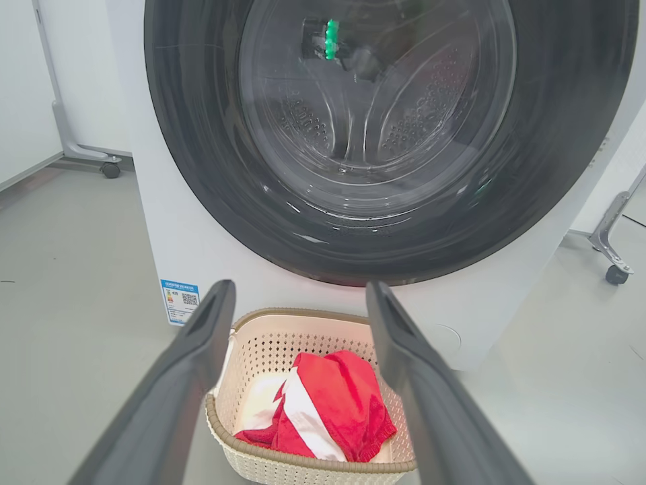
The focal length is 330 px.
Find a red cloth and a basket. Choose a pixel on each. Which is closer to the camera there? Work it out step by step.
Red cloth: pixel (331, 425), depth ≈ 39.3 cm
Basket: pixel (277, 332), depth ≈ 52.2 cm
Depths: 39.3 < 52.2
Closer to the camera: red cloth
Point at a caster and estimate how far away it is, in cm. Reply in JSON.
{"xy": [616, 277], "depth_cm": 90.0}
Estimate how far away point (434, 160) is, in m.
0.403
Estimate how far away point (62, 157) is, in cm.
107.2
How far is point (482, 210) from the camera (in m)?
0.372
